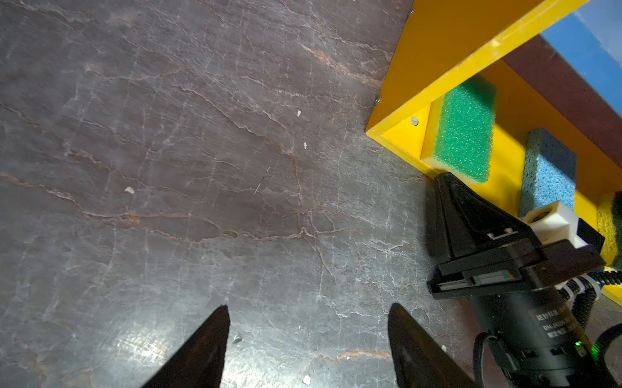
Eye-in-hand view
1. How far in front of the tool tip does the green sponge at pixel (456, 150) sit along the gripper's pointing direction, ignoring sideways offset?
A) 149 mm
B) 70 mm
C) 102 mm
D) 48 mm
A
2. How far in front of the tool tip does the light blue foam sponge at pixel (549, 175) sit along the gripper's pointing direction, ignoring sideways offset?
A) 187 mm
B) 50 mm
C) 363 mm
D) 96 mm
A
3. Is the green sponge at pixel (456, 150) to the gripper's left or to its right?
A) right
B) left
A
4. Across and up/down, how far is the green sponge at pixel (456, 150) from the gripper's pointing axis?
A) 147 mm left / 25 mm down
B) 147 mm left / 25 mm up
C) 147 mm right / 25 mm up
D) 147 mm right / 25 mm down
C
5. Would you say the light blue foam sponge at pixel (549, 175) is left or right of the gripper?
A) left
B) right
B
